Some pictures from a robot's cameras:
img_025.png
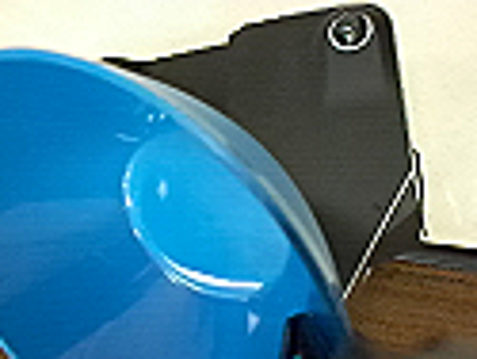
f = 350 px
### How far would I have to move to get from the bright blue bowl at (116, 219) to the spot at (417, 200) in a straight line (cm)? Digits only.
32.4

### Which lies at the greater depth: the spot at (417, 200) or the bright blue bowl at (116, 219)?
spot at (417, 200)

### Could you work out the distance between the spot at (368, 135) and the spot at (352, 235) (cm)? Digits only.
12.2

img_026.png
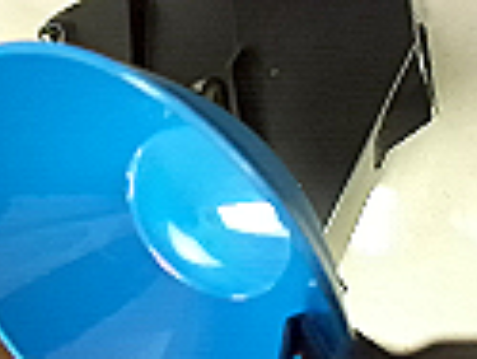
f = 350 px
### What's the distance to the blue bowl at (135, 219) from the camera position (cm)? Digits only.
19.9

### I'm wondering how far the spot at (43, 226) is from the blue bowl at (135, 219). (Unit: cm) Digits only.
4.4

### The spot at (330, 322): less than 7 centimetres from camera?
no

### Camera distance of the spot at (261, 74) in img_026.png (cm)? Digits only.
46.3

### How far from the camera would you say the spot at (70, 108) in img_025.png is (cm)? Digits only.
14.8

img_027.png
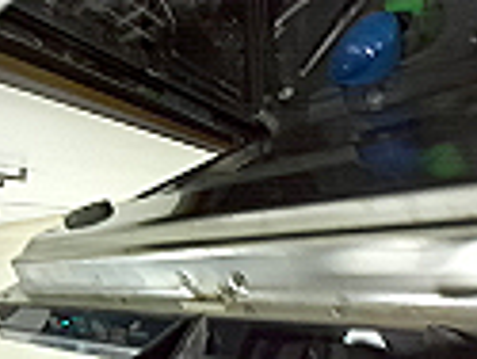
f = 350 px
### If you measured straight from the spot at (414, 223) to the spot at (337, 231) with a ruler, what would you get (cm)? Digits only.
4.4

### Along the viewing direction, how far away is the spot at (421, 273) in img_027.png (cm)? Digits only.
17.2

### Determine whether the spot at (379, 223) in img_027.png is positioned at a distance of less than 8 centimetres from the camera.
no

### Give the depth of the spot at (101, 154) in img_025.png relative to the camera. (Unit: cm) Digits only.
17.7

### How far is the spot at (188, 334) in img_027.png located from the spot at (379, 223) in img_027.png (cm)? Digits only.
13.5

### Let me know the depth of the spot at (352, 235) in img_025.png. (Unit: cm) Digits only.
37.5

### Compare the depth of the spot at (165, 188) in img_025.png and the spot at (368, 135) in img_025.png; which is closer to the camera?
spot at (165, 188) in img_025.png

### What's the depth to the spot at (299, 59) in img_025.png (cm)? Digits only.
46.1

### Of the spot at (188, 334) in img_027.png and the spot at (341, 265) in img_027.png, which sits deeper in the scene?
spot at (341, 265) in img_027.png

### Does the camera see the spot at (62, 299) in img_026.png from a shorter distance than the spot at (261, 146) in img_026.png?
no

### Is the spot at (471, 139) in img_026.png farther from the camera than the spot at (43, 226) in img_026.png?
yes

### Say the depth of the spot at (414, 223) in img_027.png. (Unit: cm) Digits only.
17.9

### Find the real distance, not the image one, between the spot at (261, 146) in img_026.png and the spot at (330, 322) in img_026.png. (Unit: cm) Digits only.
5.8

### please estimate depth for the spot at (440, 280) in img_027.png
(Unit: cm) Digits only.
16.7

